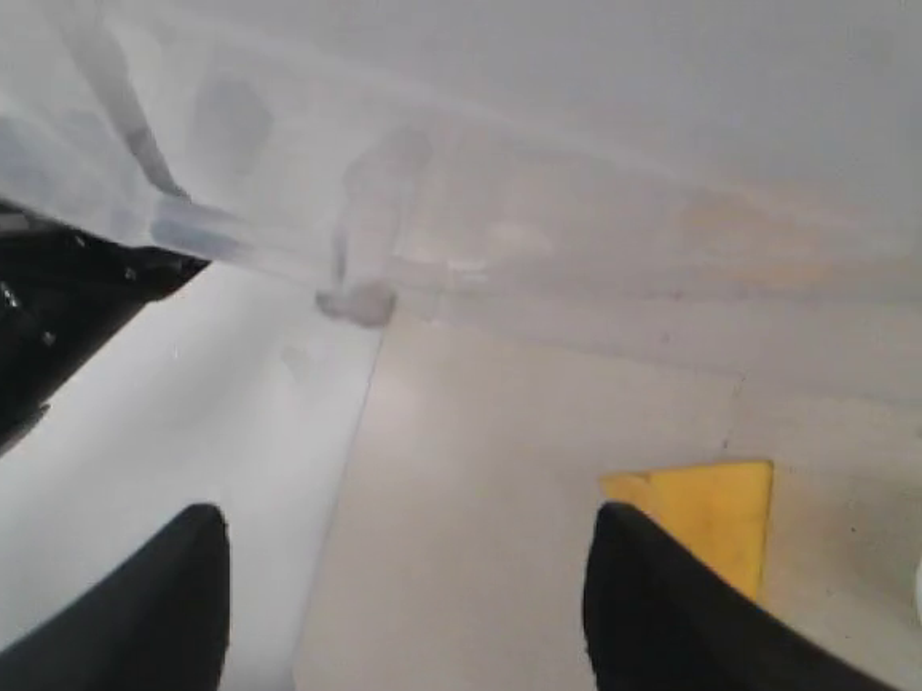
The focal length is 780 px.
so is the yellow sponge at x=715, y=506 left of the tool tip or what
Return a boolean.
false

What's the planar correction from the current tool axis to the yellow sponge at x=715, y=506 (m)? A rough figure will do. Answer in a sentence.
Move the gripper 0.10 metres right and 0.07 metres down.

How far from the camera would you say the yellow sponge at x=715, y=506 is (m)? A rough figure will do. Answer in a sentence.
The depth is 0.26 metres.

